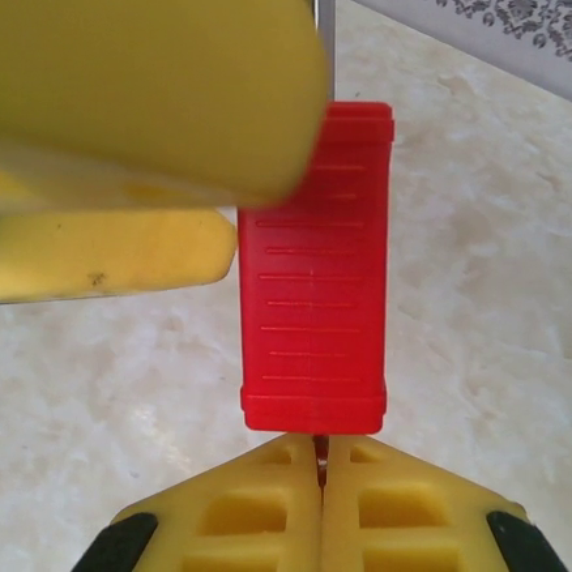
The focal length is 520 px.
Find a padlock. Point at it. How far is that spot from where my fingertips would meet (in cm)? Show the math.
Where the fingertips would meet: at (317, 458), depth ≈ 9.3 cm
Padlock: at (317, 273), depth ≈ 7.3 cm
Forward = object depth - fingertip depth = 7.3 - 9.3 = -2.0 cm
Right of the fingertips ≈ 0.0 cm
Down from the fingertips ≈ -3.4 cm
Total distance = sqrt(forward^2 + right^2 + down^2) = sqrt((-2.0)^2 + 0.0^2 + (-3.4)^2) = 3.9 cm
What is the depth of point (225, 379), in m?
0.371
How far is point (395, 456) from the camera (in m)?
0.080
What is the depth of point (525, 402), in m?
0.354
